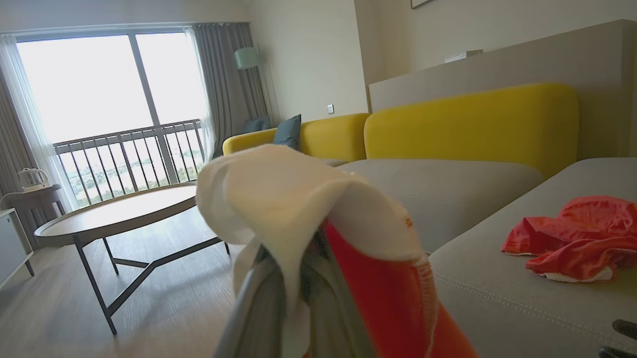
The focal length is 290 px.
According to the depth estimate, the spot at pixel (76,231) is 98 cm from the camera.
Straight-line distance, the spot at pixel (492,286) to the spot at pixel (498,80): 133 cm.
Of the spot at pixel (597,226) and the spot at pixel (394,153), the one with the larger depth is the spot at pixel (394,153).
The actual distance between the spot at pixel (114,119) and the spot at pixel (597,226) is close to 358 cm.
